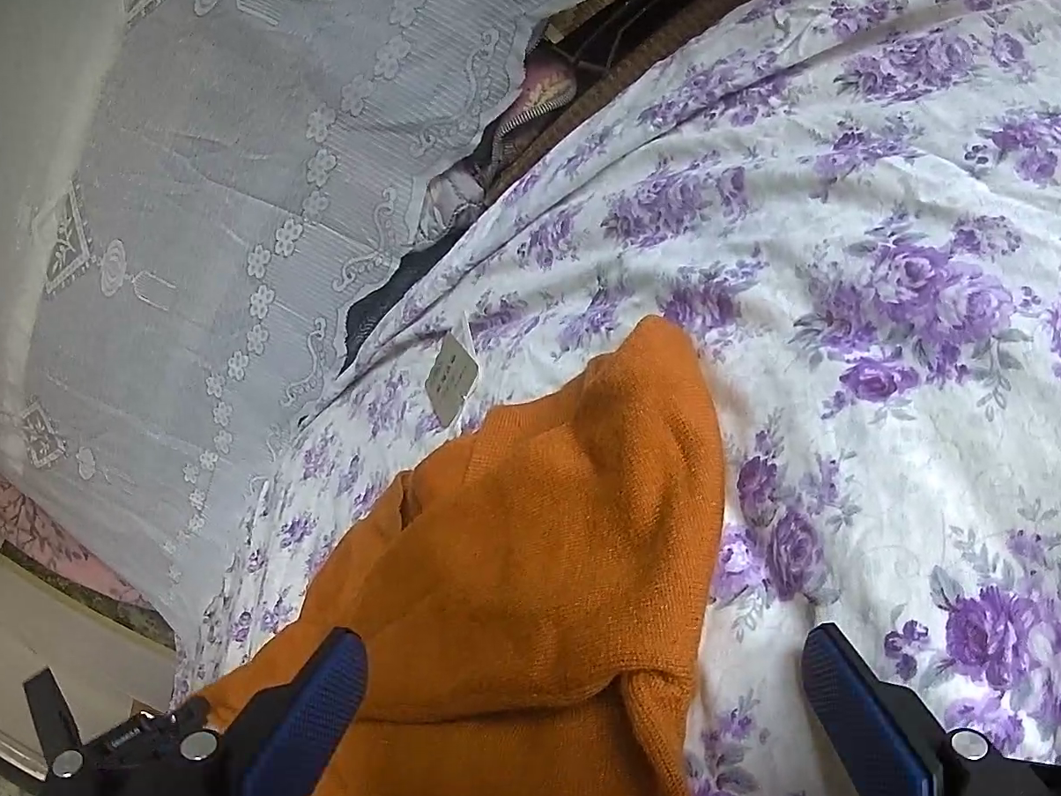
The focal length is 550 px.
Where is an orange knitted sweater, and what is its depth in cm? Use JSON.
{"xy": [549, 584], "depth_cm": 16.9}
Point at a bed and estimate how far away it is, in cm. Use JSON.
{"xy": [981, 249], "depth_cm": 11.6}
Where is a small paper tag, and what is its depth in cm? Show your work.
Location: (452, 377)
Edges: (436, 415), (464, 348)
Apparent span = sqrt((464 - 436)^2 + (415 - 348)^2) = 73 px
True span: about 5.2 cm
Distance from the camera = focal length * true span / apparent span = 550 * 5.2 / 73 = 39.2 cm
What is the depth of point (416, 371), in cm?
44.0
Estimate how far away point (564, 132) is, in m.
0.492
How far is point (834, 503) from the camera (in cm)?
12.4
